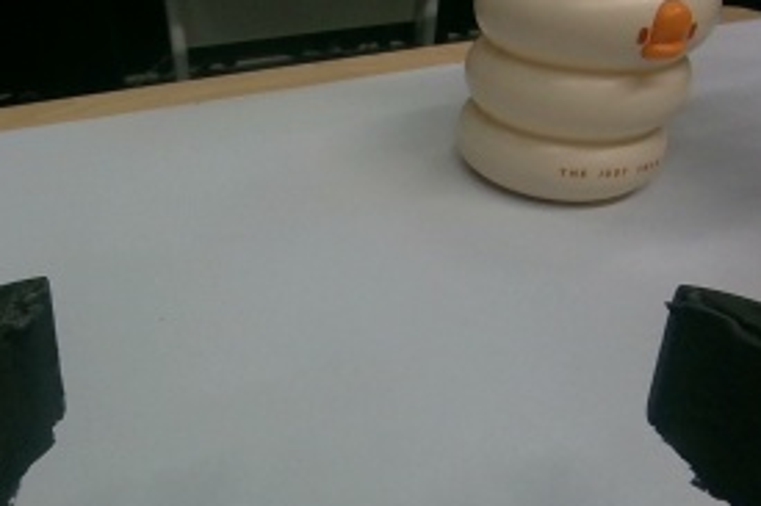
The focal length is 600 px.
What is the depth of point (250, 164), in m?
0.33
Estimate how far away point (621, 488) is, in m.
0.17
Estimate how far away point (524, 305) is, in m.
0.23
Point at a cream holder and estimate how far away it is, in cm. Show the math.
Location: (576, 64)
Edges: (469, 61), (689, 90)
Span in pixels = √((689 - 469)² + (90 - 61)²) = 222 px
Real span ≈ 9.6 cm
Distance = focal length × real span / span in pixels = 600 × 9.6 / 222 = 25.9 cm
